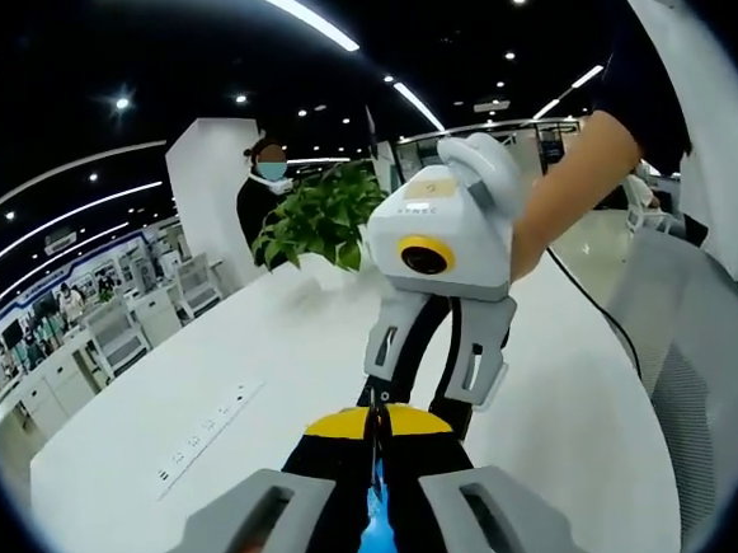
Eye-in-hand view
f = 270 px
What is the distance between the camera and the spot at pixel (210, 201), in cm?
265.1 centimeters
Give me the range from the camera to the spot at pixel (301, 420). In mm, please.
314 millimeters
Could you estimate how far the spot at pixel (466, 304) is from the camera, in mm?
148 millimeters
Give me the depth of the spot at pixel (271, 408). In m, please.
0.346 meters
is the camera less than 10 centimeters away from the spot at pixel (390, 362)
No
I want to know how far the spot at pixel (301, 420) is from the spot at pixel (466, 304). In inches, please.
11.1 inches
